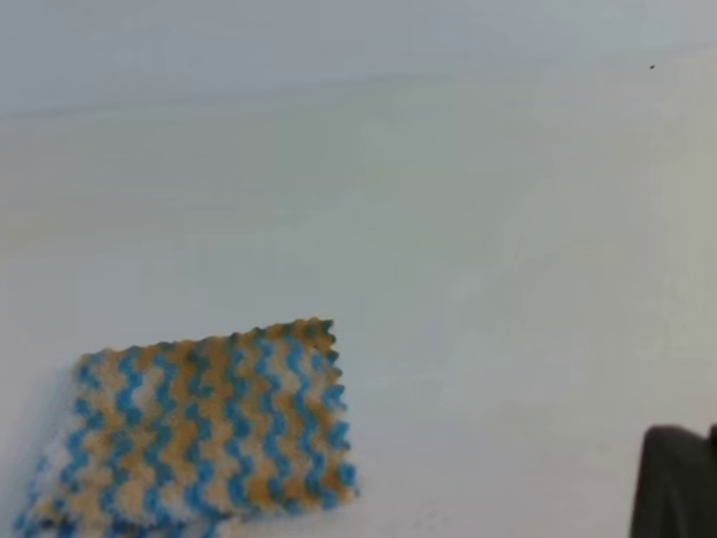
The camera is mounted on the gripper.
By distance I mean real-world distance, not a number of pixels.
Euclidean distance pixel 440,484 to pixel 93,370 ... 0.168 m
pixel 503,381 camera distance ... 0.330 m
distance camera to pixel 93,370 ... 0.331 m
